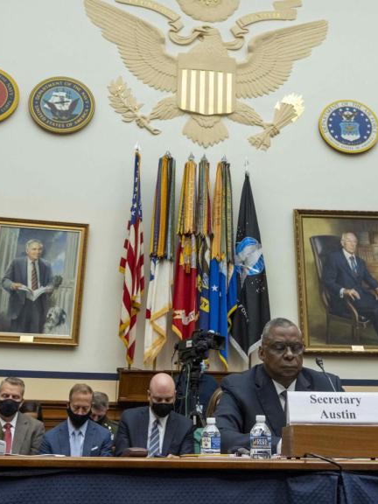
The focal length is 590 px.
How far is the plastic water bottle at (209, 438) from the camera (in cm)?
259.8
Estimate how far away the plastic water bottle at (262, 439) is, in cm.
228.3
